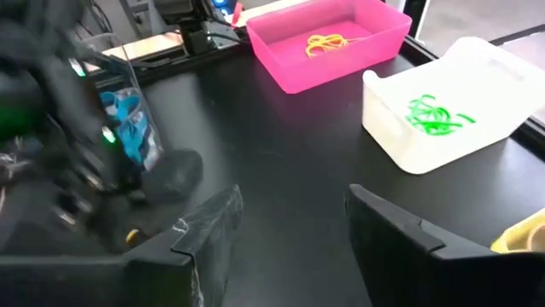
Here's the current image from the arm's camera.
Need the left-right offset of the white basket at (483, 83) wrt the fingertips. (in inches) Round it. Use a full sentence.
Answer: In the left-right direction, the white basket at (483, 83) is displaced from the claw by 12 inches to the right.
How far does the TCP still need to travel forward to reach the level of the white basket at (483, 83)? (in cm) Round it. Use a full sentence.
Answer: Projected onto the approach axis, the distance from the fingertips to the white basket at (483, 83) comes to 31 centimetres.
